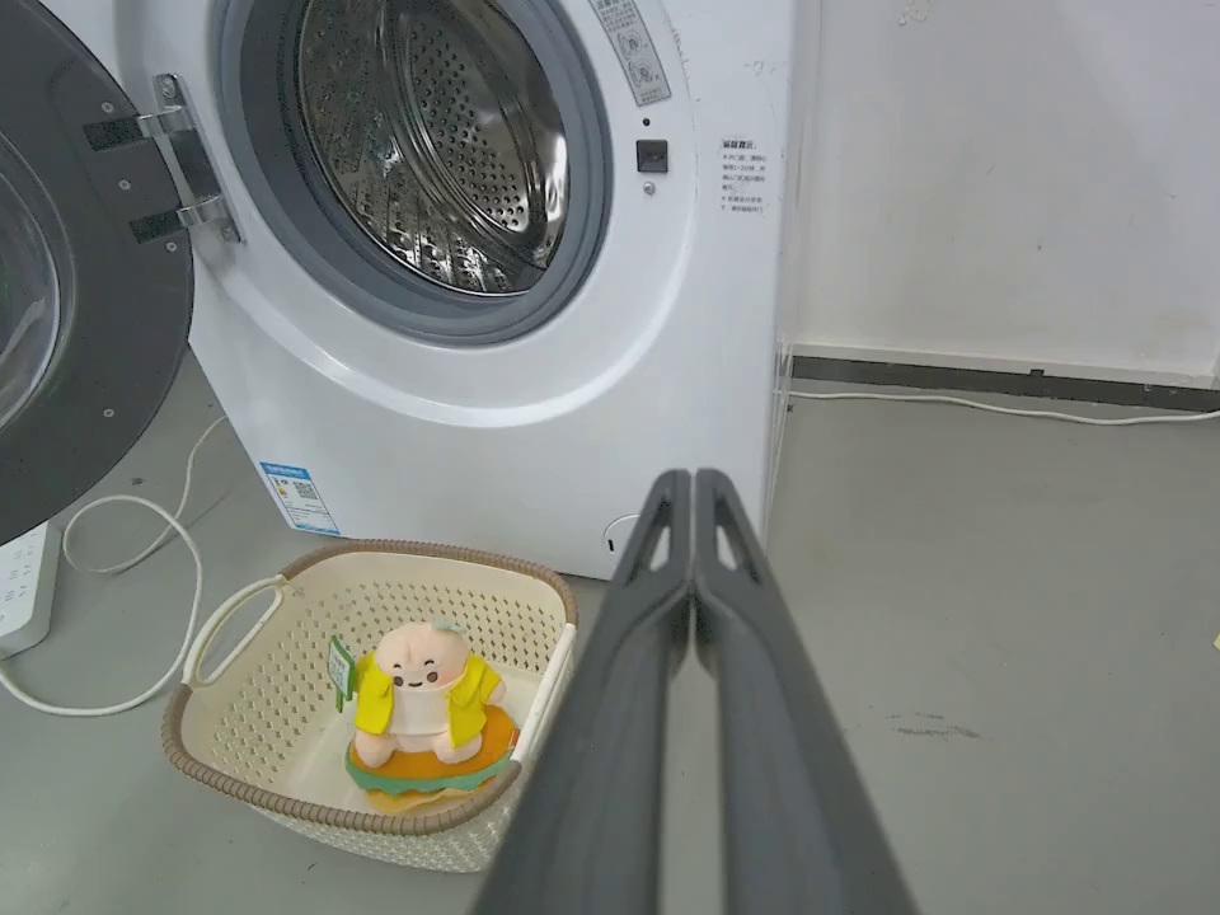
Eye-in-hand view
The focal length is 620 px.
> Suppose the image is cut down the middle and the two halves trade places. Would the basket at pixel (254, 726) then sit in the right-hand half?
yes
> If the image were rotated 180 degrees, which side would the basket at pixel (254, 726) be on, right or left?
right
